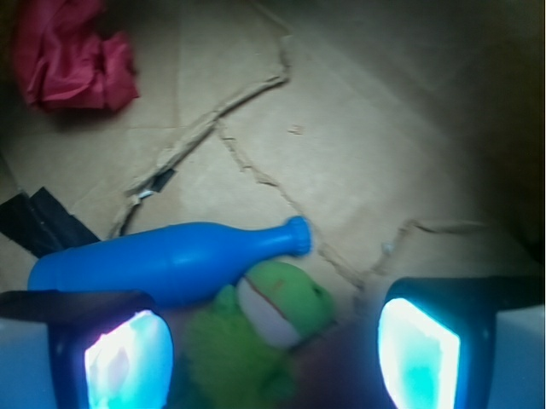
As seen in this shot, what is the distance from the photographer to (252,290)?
10.4cm

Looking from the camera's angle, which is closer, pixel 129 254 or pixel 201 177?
pixel 129 254

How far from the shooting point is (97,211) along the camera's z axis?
133 millimetres

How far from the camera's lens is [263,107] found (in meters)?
0.137

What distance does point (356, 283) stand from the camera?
126 mm

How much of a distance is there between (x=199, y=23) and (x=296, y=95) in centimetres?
6.3

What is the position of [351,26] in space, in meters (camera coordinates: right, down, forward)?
(0.043, -0.086, 0.128)

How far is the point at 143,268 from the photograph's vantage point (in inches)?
4.12

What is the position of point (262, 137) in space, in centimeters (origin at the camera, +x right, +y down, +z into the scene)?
(0.1, -3.4, 13.6)

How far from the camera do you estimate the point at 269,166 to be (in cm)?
13.5

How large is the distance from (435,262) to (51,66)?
0.181m

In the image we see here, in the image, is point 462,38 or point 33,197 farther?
point 33,197

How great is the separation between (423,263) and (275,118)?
9.6cm

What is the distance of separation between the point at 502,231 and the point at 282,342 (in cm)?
11.1

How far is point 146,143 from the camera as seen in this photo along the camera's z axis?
135mm

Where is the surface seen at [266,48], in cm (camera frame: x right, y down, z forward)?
(0.4, -7.9, 13.7)

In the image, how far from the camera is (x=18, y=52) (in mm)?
100

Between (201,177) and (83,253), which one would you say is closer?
(83,253)

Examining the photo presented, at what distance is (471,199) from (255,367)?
118 mm

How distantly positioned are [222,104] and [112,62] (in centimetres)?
5.1

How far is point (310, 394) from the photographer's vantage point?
12.0 centimetres
